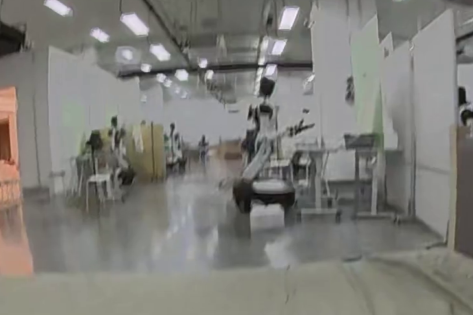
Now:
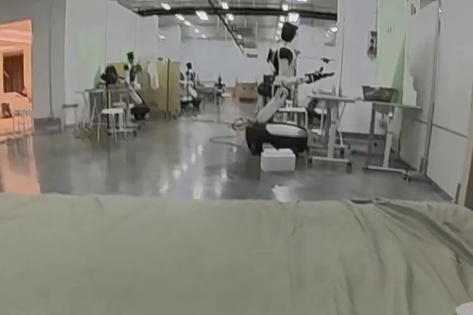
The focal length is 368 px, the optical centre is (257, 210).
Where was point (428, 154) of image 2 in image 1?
[414, 195]
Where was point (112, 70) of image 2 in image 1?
[97, 136]
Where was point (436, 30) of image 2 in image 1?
[410, 69]
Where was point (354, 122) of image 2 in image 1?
[339, 171]
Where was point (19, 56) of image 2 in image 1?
[4, 124]
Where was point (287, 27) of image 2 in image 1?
[265, 82]
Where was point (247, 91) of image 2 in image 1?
[232, 148]
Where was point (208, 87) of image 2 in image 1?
[193, 147]
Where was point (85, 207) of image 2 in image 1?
[78, 286]
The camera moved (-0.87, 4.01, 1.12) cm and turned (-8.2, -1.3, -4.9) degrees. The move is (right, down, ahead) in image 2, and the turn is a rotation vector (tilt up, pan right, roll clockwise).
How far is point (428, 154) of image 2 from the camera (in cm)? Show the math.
Same point in image 1: (414, 195)
Lens distortion: too large to triangulate
Depth ~ 328.3 cm
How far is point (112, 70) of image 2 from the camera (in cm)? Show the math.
Same point in image 1: (97, 136)
Lens distortion: too large to triangulate
Depth ~ 581.4 cm
